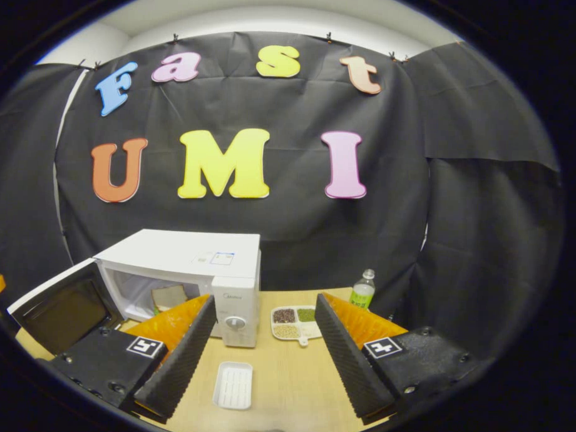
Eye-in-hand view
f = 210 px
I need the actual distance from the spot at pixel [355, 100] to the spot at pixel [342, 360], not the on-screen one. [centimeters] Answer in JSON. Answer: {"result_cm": 92.3}
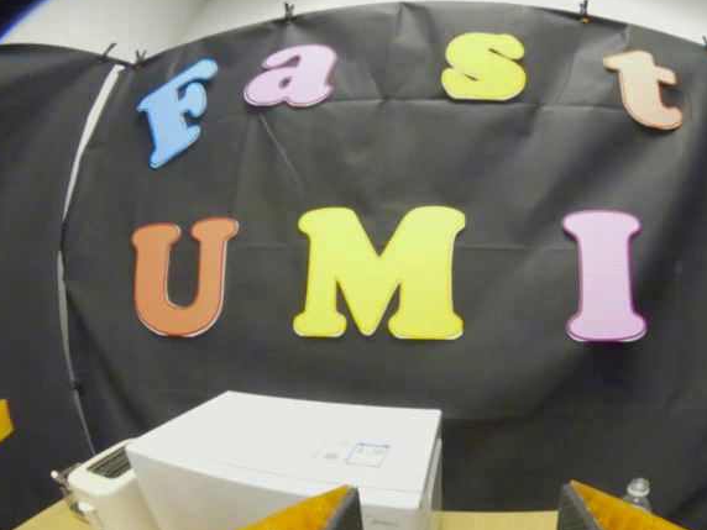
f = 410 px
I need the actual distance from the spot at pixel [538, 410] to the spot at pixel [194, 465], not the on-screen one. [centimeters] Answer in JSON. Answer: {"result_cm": 63.1}
